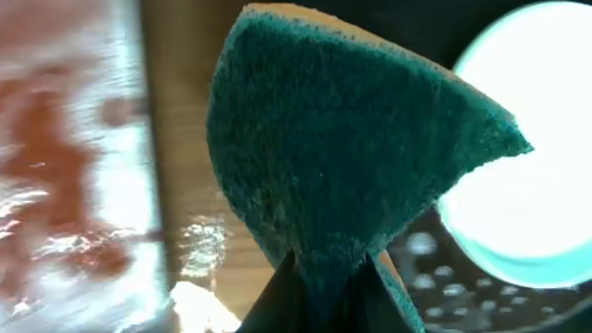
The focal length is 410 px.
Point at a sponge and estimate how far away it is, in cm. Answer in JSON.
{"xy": [353, 129], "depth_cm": 7.6}
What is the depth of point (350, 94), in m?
0.076
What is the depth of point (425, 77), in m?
0.075
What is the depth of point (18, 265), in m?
0.194
